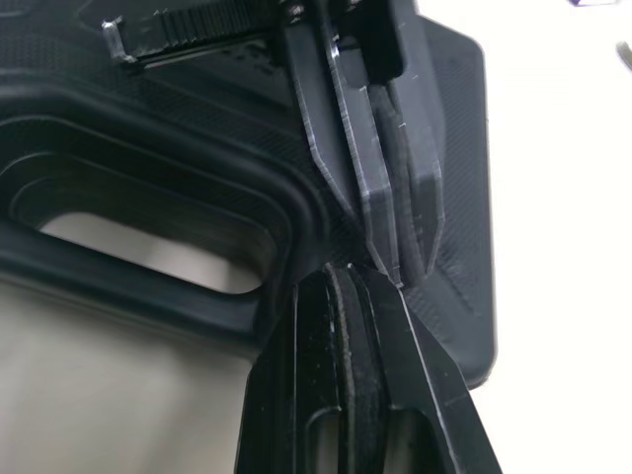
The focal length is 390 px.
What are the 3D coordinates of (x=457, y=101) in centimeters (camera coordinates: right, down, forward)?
(6.5, -6.2, 17.5)

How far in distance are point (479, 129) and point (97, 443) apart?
18.3 centimetres

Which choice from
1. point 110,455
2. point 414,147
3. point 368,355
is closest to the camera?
point 368,355

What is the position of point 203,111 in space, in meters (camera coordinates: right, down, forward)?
(-0.035, -0.040, 0.122)

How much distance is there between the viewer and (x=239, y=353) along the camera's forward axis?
0.395 ft

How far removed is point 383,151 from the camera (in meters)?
0.092

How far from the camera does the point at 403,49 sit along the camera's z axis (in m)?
0.090

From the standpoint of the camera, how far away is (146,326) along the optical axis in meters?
0.117

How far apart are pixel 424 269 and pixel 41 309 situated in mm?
122

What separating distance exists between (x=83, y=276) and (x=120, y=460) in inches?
2.19

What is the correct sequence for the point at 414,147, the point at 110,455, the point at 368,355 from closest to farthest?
the point at 368,355 < the point at 414,147 < the point at 110,455

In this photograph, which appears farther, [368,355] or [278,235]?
[278,235]

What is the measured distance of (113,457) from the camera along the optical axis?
4.43 inches

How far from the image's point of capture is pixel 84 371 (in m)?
0.121

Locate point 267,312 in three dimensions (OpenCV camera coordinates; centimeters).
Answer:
(-1.5, 2.3, 12.0)

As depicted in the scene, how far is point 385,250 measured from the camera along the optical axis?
0.310ft

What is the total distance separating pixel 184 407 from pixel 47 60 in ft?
0.375

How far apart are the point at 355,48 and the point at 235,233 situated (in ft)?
0.249

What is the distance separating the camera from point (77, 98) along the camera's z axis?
113 millimetres

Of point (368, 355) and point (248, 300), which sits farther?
point (248, 300)

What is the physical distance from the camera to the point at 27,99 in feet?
0.361

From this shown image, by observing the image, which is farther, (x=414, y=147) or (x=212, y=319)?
(x=212, y=319)
